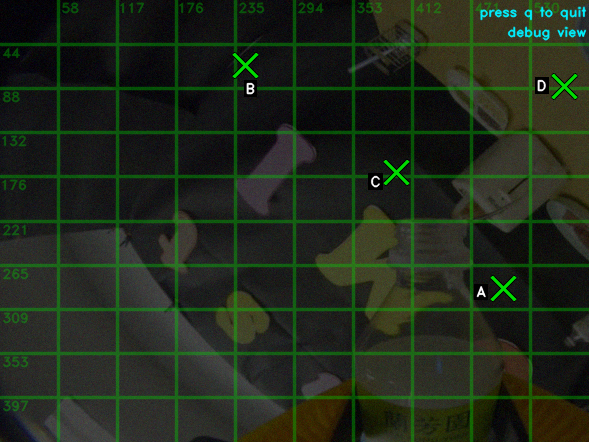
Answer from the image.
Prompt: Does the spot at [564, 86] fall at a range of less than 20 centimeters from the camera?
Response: no

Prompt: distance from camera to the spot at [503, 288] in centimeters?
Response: 66.2 centimeters

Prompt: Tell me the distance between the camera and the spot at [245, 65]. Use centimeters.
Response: 90.4 centimeters

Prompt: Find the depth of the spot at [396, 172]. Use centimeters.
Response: 75.5 centimeters

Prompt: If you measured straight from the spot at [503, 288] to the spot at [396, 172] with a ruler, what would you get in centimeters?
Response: 45.4 centimeters

